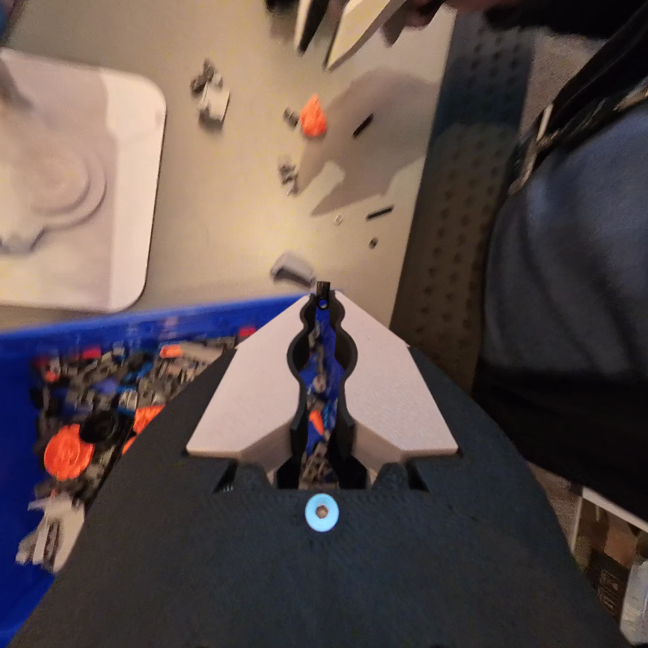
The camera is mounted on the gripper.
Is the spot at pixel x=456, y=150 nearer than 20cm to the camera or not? Nope.
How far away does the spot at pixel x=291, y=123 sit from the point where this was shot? It's about 28.9cm away.
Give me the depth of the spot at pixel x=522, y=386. Its depth is about 24.3cm.
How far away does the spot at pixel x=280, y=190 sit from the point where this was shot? Depth: 28.6cm.
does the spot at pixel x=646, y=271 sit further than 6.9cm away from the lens Yep.
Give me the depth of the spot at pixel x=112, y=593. I'd say 4.0cm.
